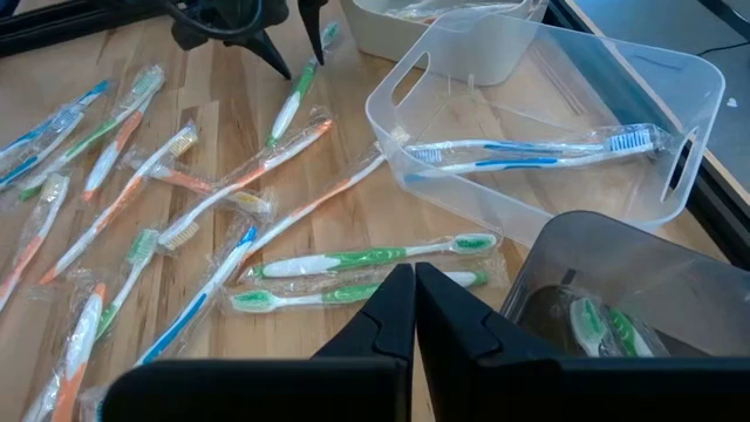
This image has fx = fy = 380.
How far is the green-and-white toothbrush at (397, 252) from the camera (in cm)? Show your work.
Real size ≈ 19.0 cm
Endpoints: (247, 273), (496, 240)
Apparent size = sqrt((496 - 247)^2 + (273 - 240)^2) = 251 px
Depth = focal length * real size / apparent size = 380 * 19.0 / 251 = 28.8 cm
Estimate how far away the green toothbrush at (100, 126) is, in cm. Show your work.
Real size ≈ 19.5 cm
Endpoints: (25, 200), (161, 69)
Apparent size = sqrt((161 - 25)^2 + (200 - 69)^2) = 189 px
Depth = focal length * real size / apparent size = 380 * 19.5 / 189 = 39.2 cm
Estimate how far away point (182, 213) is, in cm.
33.9
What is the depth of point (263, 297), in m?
0.276
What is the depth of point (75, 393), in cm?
26.0
